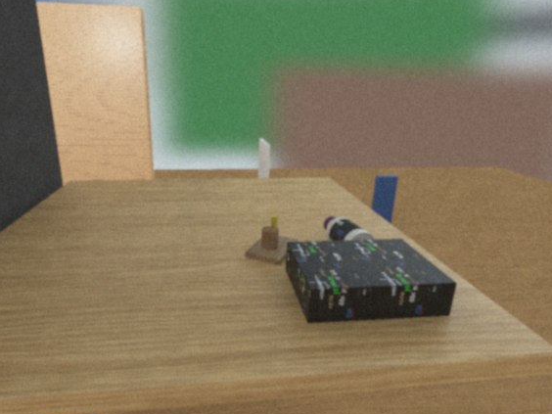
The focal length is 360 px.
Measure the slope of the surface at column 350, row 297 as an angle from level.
90 degrees.
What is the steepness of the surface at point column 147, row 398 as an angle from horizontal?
90 degrees.
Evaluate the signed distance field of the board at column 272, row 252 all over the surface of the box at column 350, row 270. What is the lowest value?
16 millimeters.
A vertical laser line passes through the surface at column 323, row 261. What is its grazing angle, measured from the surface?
90 degrees.
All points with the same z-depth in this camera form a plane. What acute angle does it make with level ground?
71 degrees.
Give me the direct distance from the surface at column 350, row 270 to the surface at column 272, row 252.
156 millimeters.
